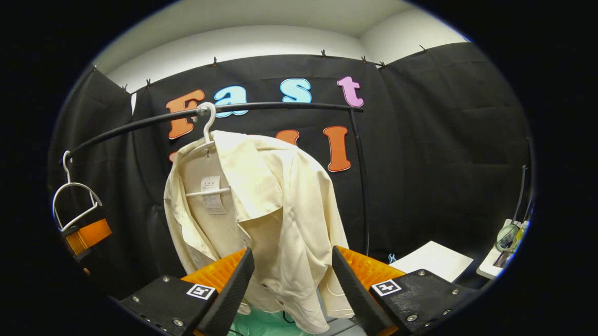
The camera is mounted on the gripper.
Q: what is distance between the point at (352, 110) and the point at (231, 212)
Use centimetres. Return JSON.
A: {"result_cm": 48.0}
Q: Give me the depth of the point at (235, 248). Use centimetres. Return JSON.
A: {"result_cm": 33.2}
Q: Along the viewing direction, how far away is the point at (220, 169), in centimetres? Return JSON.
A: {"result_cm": 31.1}
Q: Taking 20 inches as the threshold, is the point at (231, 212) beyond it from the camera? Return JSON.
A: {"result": false}
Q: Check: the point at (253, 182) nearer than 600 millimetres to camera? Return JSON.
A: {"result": true}
